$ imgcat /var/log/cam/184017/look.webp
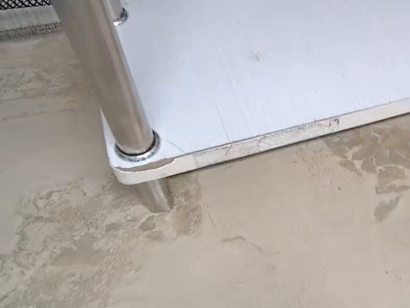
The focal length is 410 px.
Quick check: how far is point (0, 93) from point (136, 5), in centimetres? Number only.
16.0

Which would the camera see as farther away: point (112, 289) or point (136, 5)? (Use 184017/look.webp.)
point (136, 5)

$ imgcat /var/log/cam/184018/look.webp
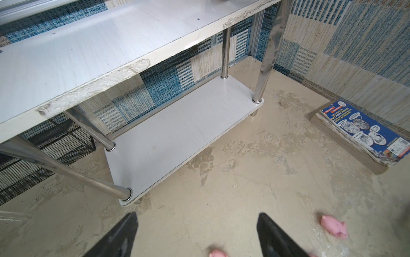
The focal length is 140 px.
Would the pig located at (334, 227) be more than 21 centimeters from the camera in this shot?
Yes.

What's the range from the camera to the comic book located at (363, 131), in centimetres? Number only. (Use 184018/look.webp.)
40.9

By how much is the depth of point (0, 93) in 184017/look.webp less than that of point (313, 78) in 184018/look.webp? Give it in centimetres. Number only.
8.8

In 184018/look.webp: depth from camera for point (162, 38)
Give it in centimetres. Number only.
17.8

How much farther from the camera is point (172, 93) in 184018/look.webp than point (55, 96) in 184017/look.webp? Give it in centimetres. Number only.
16.2

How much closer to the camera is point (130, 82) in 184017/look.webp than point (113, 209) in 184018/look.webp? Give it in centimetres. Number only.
12.2

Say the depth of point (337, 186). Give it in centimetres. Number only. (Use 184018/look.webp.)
37.0

